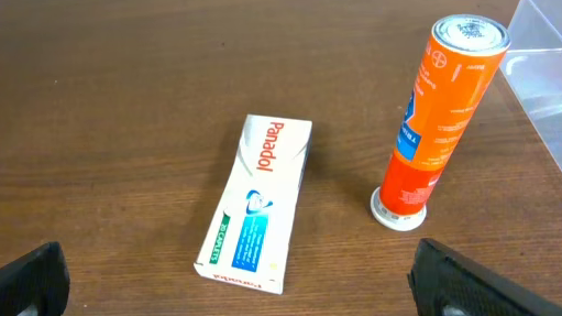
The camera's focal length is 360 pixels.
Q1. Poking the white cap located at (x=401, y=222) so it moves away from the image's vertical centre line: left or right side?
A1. Left

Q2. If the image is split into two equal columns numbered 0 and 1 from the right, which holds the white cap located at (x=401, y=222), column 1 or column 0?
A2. Column 0

